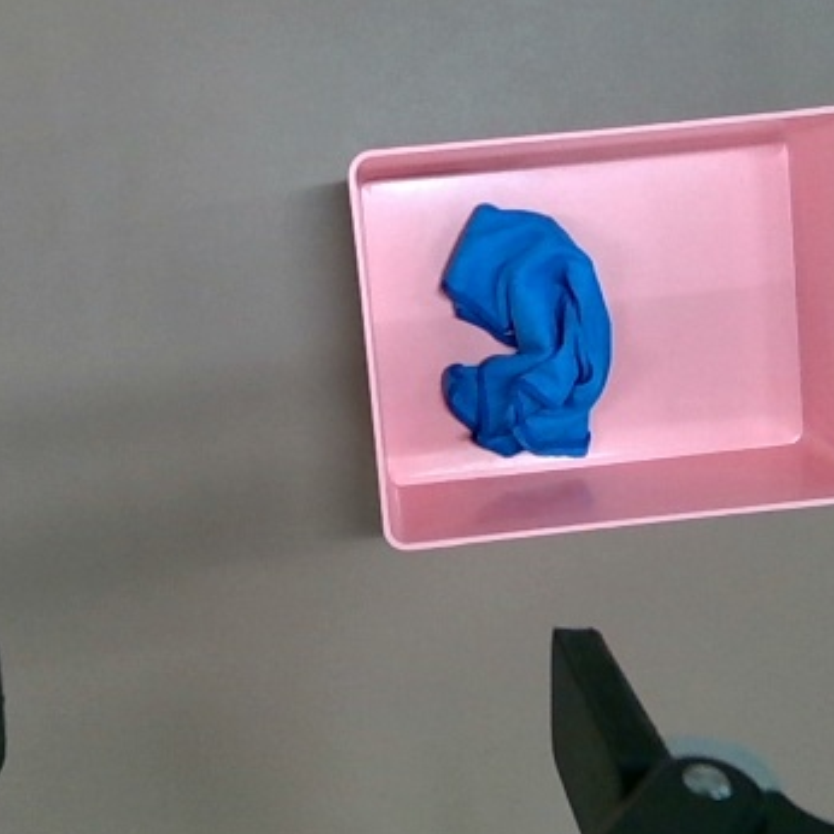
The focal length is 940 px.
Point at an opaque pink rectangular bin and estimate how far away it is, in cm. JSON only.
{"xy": [731, 232], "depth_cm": 64.5}
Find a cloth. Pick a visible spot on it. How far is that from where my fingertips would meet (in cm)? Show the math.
Where the fingertips would meet: at (277, 649), depth ≈ 16.4 cm
Cloth: at (517, 280), depth ≈ 60.8 cm
Ahead = object depth - fingertip depth = 60.8 - 16.4 = 44.4 cm
Right of the fingertips ≈ 12.7 cm
Down from the fingertips ≈ -7.9 cm
Straight-line distance = √(ahead² + right² + down²) = √(44.4² + 12.7² + (-7.9)²) = 46.9 cm
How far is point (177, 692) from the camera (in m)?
0.676
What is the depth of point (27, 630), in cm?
66.9
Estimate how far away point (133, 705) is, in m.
0.676
